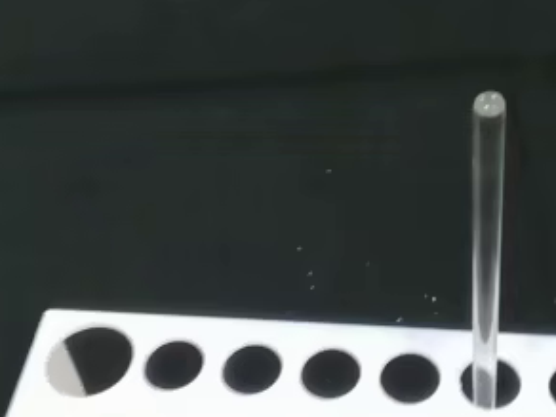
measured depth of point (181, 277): 0.57 m
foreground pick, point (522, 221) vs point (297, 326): Point (297, 326)
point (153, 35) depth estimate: 0.68 m
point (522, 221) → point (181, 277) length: 0.17 m
